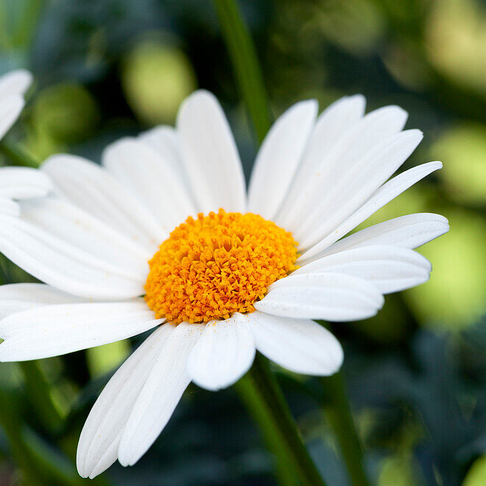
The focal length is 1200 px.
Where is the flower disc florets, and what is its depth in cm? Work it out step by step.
Pixel: (217, 266)
Edge pixels: (146, 296), (291, 235)
Size in the image = sqrt((291 - 146)^2 + (296 - 235)^2) = 157 px
Physical size ≈ 1.6 cm
Distance from the camera = focal length * physical size / size in the image = 1200 * 1.6 / 157 = 12.2 cm
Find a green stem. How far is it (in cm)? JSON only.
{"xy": [311, 479], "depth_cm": 12.0}
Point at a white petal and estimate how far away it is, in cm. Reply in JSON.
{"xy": [70, 328], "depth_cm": 11.7}
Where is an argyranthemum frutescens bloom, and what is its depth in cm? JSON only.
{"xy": [206, 256], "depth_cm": 12.5}
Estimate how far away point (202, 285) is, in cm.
12.3
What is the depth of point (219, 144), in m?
0.139
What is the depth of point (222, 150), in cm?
13.8
